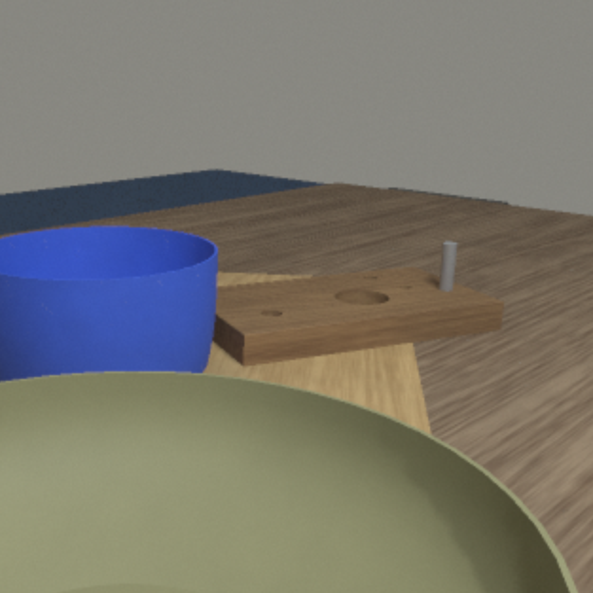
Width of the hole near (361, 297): 3.8 centimetres
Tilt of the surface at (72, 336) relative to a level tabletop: 87°
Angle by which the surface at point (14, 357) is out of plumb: 7°
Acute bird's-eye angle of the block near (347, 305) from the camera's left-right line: 27°
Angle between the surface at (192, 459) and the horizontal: 49°
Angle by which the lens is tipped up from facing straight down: 74°
